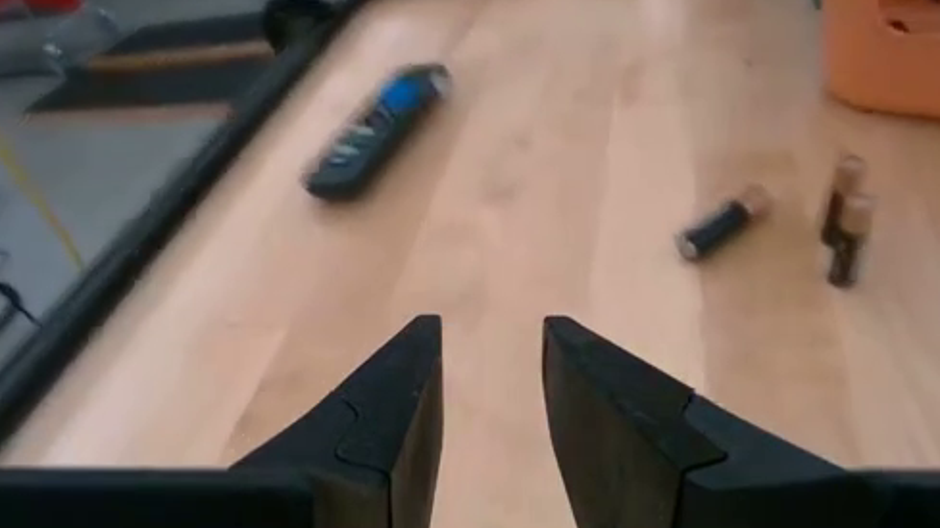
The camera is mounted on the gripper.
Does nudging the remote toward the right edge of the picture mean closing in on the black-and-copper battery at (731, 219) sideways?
yes
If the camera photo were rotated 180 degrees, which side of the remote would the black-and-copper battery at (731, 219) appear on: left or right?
left
